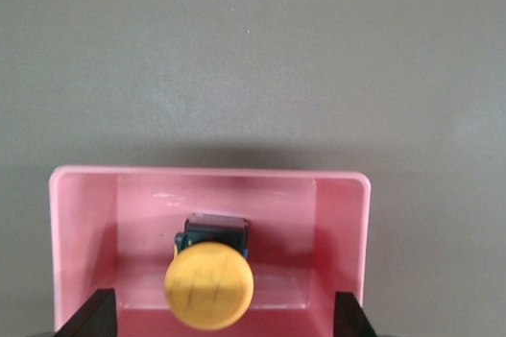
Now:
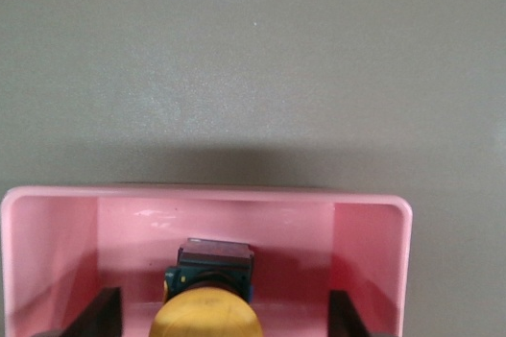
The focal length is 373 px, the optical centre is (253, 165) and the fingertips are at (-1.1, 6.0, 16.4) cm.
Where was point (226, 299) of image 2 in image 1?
[224, 251]
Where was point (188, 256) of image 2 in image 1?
[193, 225]
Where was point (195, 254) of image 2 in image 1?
[199, 224]
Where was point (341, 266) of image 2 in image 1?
[321, 235]
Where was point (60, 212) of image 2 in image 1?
[91, 188]
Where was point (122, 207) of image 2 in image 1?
[137, 188]
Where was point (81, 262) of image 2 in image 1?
[105, 232]
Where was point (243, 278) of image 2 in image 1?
[239, 242]
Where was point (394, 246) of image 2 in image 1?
[357, 214]
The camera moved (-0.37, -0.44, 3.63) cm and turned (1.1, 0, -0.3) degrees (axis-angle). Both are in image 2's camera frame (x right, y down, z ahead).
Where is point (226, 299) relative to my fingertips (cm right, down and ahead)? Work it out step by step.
In image 1: (224, 251)
Lens distortion: small
Without the rotation = (224, 251) rotated by (-1.1, 0, 0.3) degrees = (223, 258)
Parallax in y = 258 - 299 = -41 px
Pixels from centre = 258 - 165 = 93 px
Depth = (focal length * move down - pixels from centre * move ahead) / parallax = (373 * (-0.44) - 93 * 3.63) / (-41) = (-164.12 - 337.59) / (-41) = -501.71 / (-41) = 12.2 cm
Right of the camera = (x - centre x) * depth / focal length = (226 - 253) * 12.2 / 373 = -0.9 cm
Down from the camera = (y - centre y) * depth / focal length = (299 - 165) * 12.2 / 373 = 4.4 cm
Offset = (right, down, depth) - fingertips = (-0.9, 4.4, 12.2) - (-1.1, 6.0, 16.4) = (0.2, -1.6, -4.2) cm
Would closing now pinch that exact spot? no
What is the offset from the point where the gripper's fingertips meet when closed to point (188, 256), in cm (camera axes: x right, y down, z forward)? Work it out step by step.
In image 1: (193, 225)
Lens distortion: small
Without the rotation = (193, 225) rotated by (-1.1, 0, 0.3) degrees = (192, 232)
Parallax in y = 232 - 256 = -24 px
Pixels from centre = 232 - 165 = 67 px
Depth = (focal length * move down - pixels from centre * move ahead) / parallax = (373 * (-0.44) - 67 * 3.63) / (-24) = (-164.12 - 243.21) / (-24) = -407.33 / (-24) = 17.0 cm
Right of the camera = (x - centre x) * depth / focal length = (188 - 253) * 17.0 / 373 = -3.0 cm
Down from the camera = (y - centre y) * depth / focal length = (256 - 165) * 17.0 / 373 = 4.1 cm
Offset = (right, down, depth) - fingertips = (-3.0, 4.1, 17.0) - (-1.1, 6.0, 16.4) = (-1.9, -1.9, 0.6) cm
Would closing now pinch that exact spot? maybe
